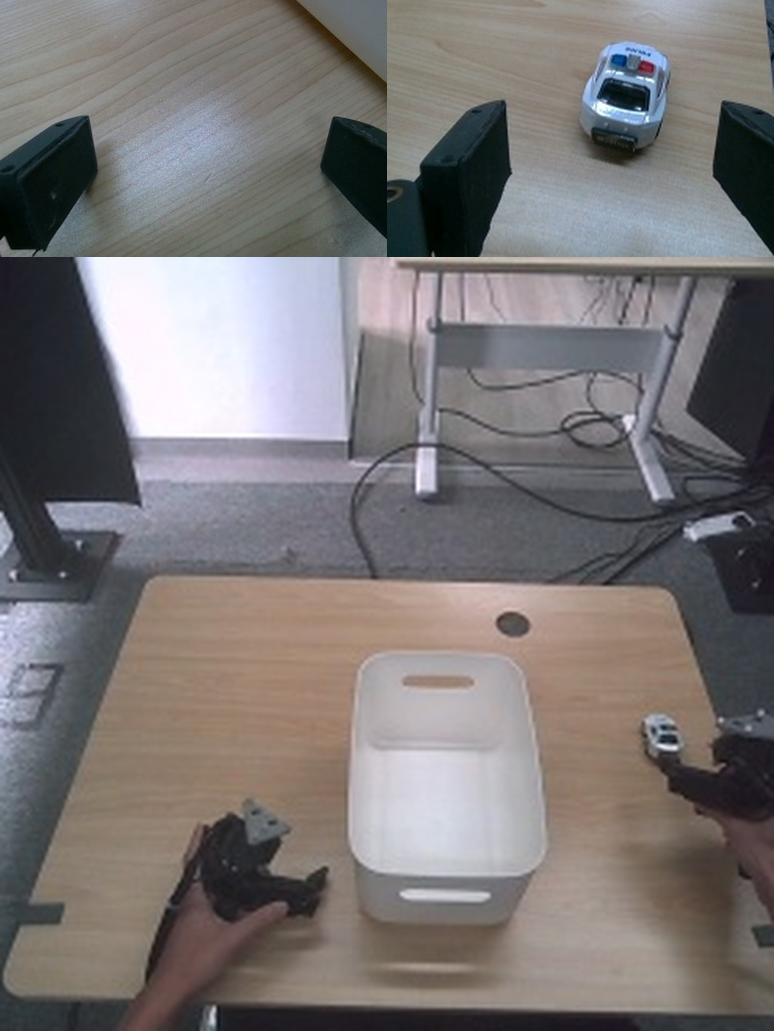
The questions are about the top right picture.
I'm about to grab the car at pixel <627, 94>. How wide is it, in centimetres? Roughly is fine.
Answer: About 4 cm.
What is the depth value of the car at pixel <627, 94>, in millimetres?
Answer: About 161 mm.
